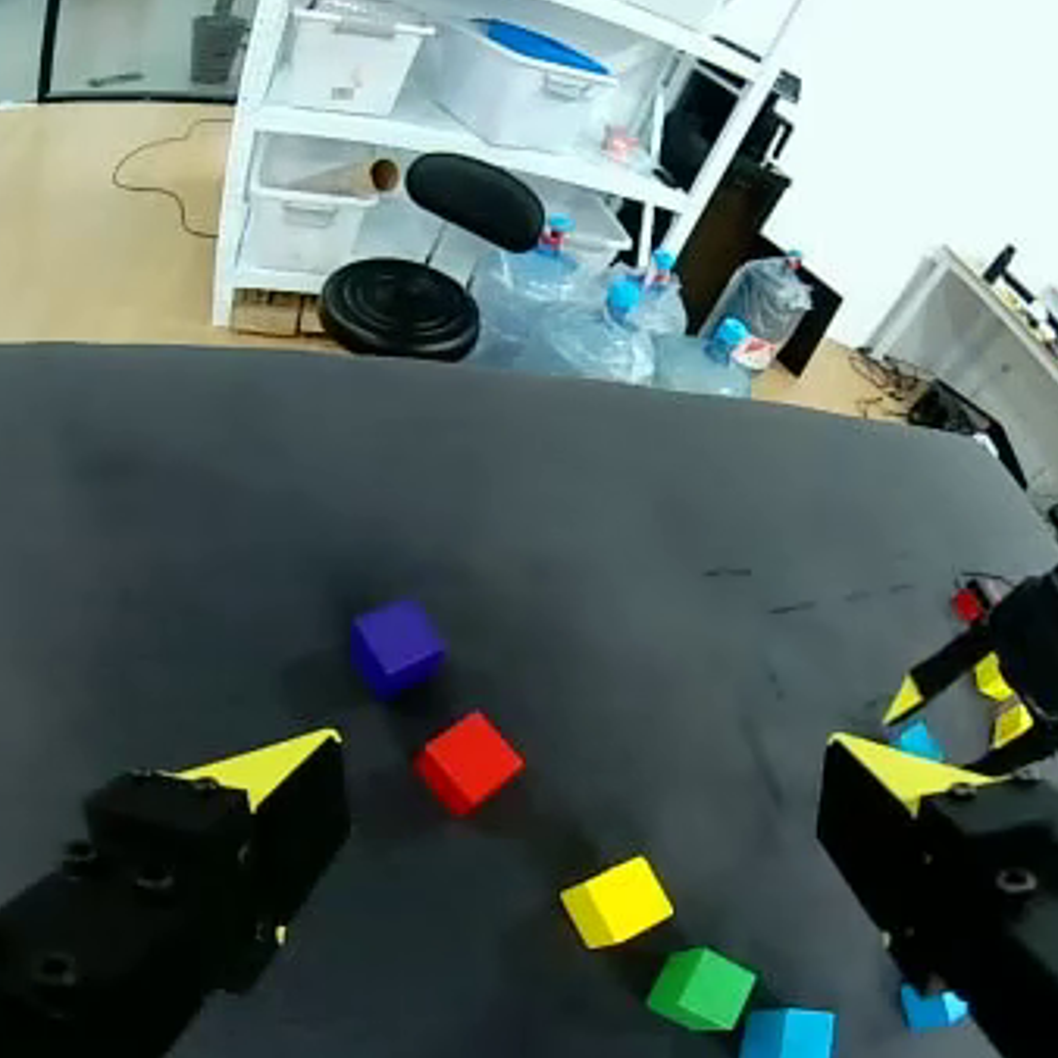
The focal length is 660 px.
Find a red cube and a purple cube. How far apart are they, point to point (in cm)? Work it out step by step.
Red cube: at (471, 762), depth ≈ 24.8 cm
Purple cube: at (395, 643), depth ≈ 27.0 cm
Difference across the image ≈ 5.6 cm
Depth difference = 27.0 - 24.8 = 2.2 cm
Distance = sqrt(difference across the image^2 + depth difference^2) = sqrt(5.6^2 + 2.2^2) = 6.0 cm
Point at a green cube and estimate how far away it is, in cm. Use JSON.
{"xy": [699, 990], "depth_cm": 21.1}
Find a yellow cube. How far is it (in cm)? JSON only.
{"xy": [618, 903], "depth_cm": 22.8}
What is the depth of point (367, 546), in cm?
32.9
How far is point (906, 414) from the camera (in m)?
2.635
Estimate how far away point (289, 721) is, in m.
0.253
